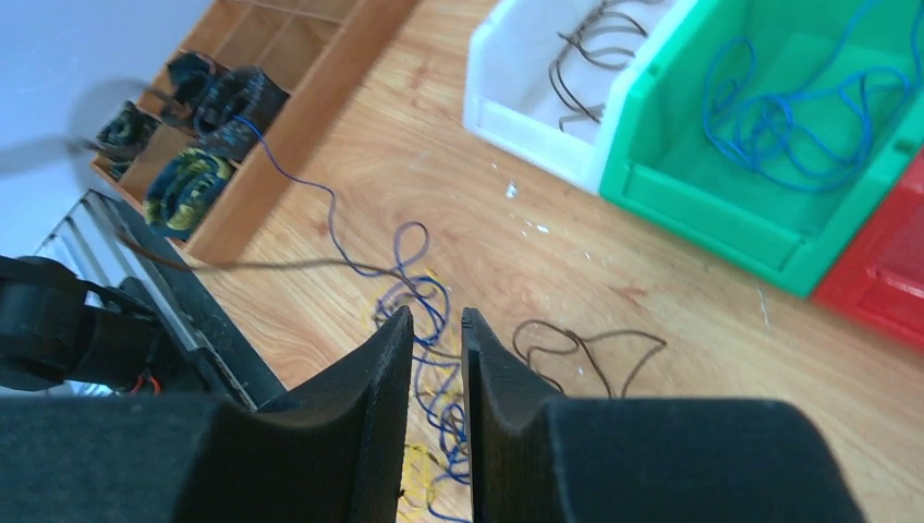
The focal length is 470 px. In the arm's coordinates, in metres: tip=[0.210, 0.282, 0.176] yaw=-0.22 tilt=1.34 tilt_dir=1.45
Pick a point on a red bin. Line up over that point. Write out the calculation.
Red bin: at (871, 288)
Where the gripper would land: (552, 400)
Gap right in the image ≈ 0.154 m
Gap up in the image ≈ 0.030 m
Image right, in the arm's axes = (cos(yaw), sin(yaw)) = (cos(-0.22), sin(-0.22)) = (0.976, -0.218)
Image up, in the arm's axes = (-sin(yaw), cos(yaw)) = (0.218, 0.976)
Move = gap right * image right + gap up * image up = 0.154 * (0.976, -0.218) + 0.030 * (0.218, 0.976) = (0.157, -0.004) m
Target = tip + move = (0.210, 0.282) + (0.157, -0.004) = (0.367, 0.278) m
Length of the move = sqrt(0.157^2 + (-0.004)^2) = 0.157 m
Lined up before moving (within 0.02 m)? 0.157 >= 0.02, so no
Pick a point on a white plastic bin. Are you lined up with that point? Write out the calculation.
White plastic bin: at (495, 97)
Where the gripper would land: (552, 400)
Gap right in the image ≈ -0.014 m
Gap up in the image ≈ 0.211 m
Image right, in the arm's axes = (cos(yaw), sin(yaw)) = (cos(-0.22), sin(-0.22)) = (0.976, -0.218)
Image up, in the arm's axes = (-sin(yaw), cos(yaw)) = (0.218, 0.976)
Move = gap right * image right + gap up * image up = -0.014 * (0.976, -0.218) + 0.211 * (0.218, 0.976) = (0.032, 0.209) m
Target = tip + move = (0.210, 0.282) + (0.032, 0.209) = (0.242, 0.491) m
Length of the move = sqrt(0.032^2 + 0.209^2) = 0.211 m
Lined up (within 0.02 m)? 0.211 >= 0.02, so no
